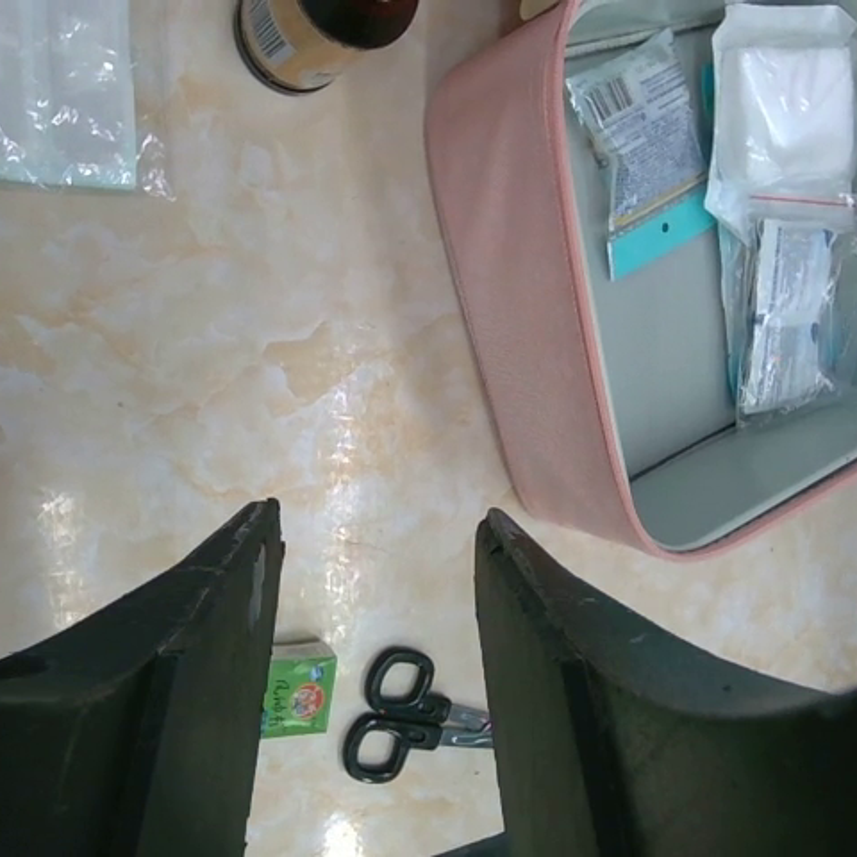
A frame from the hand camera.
Can you tell how far the pink case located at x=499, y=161 is from the camera?
approx. 11.2 inches
How far away along the pointing direction is the green box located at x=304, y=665 from the gripper fingertips?
approx. 1.9 inches
Quick one: is the green box leftward of the tool tip?
yes
Horizontal alignment with the pink case requires moving which way, left or right?
right
